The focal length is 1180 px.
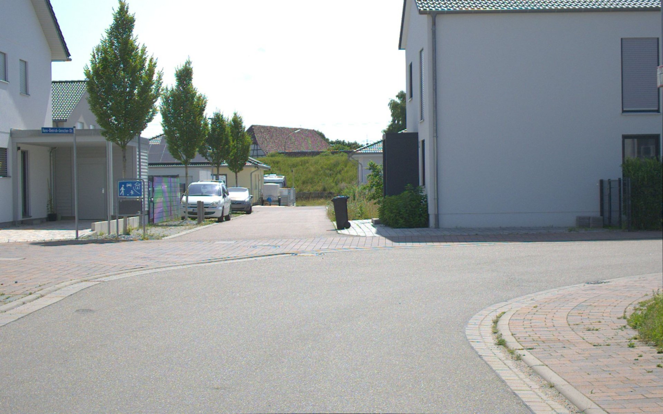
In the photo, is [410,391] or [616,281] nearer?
[410,391]

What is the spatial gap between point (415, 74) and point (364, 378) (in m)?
32.2

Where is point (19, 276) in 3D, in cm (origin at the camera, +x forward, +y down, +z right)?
(1856, 115, -485)

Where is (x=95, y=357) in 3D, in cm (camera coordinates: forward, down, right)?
(1041, 135, -206)

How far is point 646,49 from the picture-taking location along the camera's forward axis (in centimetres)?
3287

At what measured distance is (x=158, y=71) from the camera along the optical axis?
3269cm

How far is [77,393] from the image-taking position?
8.66m

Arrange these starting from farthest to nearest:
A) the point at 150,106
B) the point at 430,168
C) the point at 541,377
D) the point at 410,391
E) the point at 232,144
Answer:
the point at 232,144 → the point at 430,168 → the point at 150,106 → the point at 541,377 → the point at 410,391

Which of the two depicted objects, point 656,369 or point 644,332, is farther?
point 644,332

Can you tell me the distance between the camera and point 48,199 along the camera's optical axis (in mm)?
40047

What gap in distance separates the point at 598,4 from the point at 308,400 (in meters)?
26.3

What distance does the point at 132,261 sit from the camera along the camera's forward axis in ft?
72.9

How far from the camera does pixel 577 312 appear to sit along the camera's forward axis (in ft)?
47.0

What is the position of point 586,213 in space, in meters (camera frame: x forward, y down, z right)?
(32.91, 0.29, 7.15)

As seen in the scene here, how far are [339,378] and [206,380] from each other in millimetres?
1057

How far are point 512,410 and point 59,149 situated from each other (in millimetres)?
35258

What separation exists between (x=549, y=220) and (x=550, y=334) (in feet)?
69.1

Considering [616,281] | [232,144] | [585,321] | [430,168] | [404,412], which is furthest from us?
[232,144]

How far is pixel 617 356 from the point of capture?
1054 centimetres

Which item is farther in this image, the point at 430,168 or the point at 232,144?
the point at 232,144

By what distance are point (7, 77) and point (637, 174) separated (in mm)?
18467

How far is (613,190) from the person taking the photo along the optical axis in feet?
108

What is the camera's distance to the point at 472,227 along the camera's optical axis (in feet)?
108
